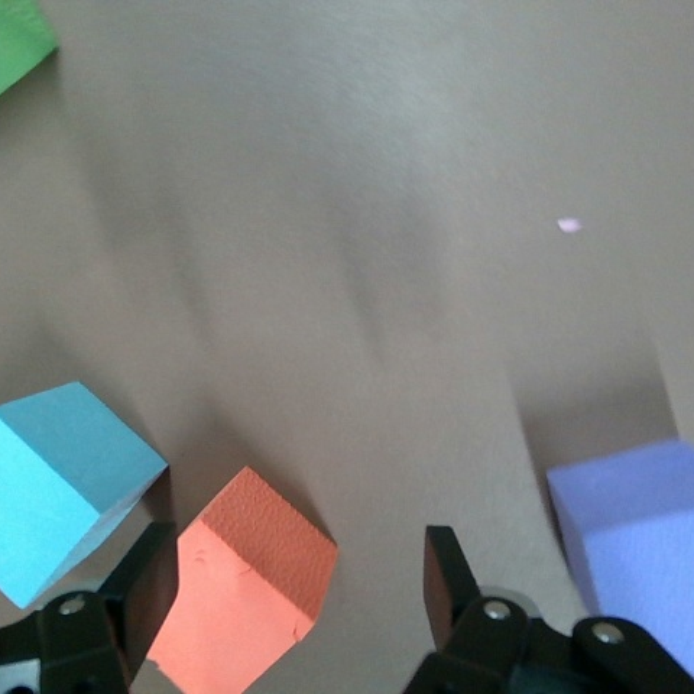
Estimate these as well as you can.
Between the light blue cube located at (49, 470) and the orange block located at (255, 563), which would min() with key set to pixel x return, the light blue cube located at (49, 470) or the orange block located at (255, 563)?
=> The light blue cube
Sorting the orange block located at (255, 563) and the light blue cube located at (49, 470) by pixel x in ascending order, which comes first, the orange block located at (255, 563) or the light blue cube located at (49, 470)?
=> The light blue cube
